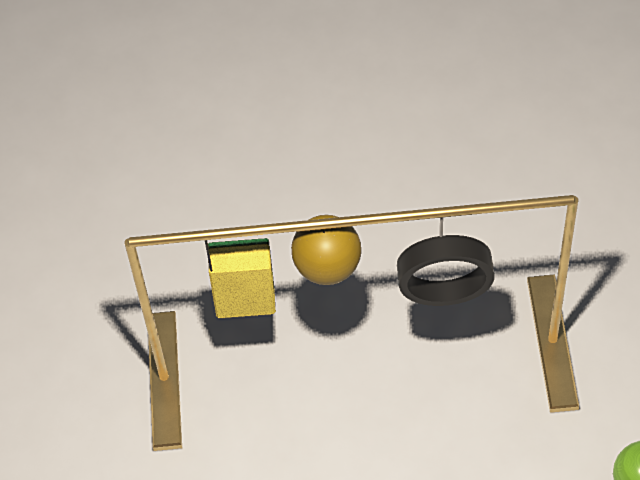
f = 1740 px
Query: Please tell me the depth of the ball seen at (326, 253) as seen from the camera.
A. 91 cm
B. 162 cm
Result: B
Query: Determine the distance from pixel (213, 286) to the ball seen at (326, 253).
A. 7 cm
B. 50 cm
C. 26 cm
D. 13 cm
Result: D
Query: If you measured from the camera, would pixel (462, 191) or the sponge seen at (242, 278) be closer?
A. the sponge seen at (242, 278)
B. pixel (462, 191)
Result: A
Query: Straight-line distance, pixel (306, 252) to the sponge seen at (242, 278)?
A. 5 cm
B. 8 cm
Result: B
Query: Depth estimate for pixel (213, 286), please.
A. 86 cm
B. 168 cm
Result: B
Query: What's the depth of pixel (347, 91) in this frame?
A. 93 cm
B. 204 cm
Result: B
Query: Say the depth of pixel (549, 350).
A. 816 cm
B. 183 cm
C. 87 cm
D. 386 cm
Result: B
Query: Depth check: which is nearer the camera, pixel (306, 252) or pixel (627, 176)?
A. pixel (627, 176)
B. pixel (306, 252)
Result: B
